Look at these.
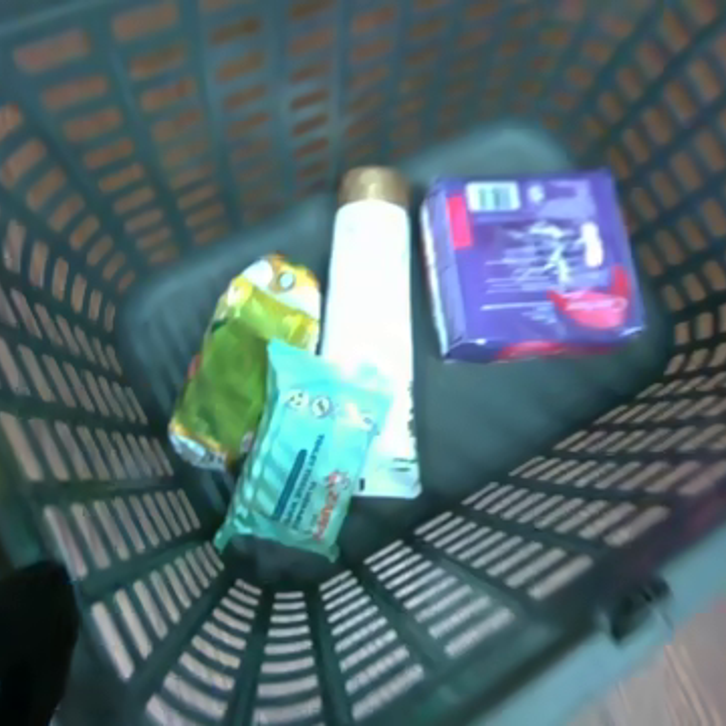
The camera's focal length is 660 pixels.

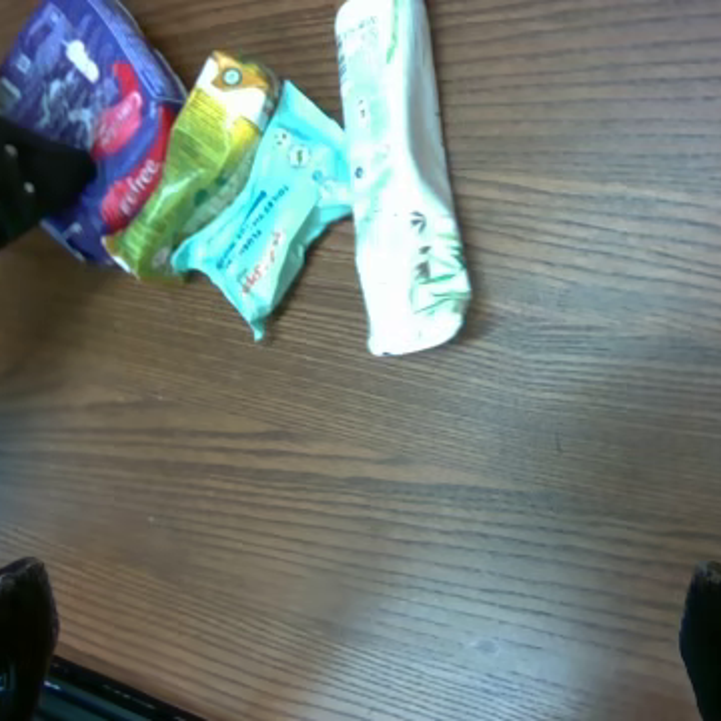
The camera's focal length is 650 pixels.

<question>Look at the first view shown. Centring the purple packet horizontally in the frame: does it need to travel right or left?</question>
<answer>Left.</answer>
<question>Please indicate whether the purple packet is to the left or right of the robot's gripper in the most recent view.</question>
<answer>Left.</answer>
